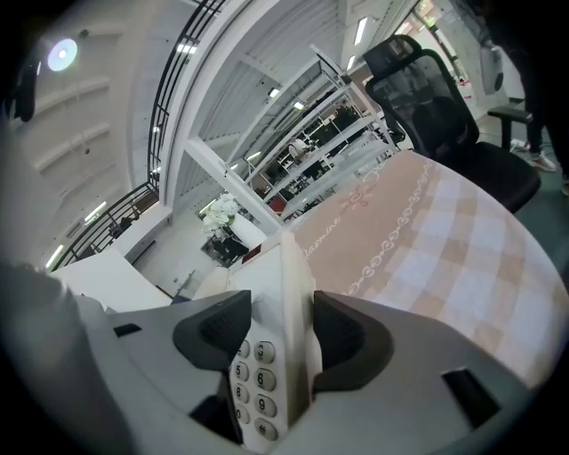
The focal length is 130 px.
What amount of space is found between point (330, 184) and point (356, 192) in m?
1.521

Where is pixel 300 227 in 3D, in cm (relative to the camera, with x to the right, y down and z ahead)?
(6.3, 0.3, 45.3)

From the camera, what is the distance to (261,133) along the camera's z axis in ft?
6.456

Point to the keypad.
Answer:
(248, 377)

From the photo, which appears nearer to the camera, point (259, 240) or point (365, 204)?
point (365, 204)

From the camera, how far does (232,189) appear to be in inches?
80.26

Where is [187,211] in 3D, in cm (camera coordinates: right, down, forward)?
(-373.4, -59.9, 458.6)

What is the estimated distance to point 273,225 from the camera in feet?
7.509

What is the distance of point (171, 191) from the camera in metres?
2.660

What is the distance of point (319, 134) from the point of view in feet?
5.926

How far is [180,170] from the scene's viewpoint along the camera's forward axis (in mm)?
2176

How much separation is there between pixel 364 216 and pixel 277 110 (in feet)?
6.763

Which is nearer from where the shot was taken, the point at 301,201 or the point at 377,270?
the point at 377,270

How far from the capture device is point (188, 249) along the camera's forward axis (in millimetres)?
4204

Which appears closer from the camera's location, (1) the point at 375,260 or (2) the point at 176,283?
(1) the point at 375,260

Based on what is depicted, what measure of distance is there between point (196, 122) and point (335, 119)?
2120mm

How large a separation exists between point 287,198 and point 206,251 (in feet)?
12.307

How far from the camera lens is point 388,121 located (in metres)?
1.319
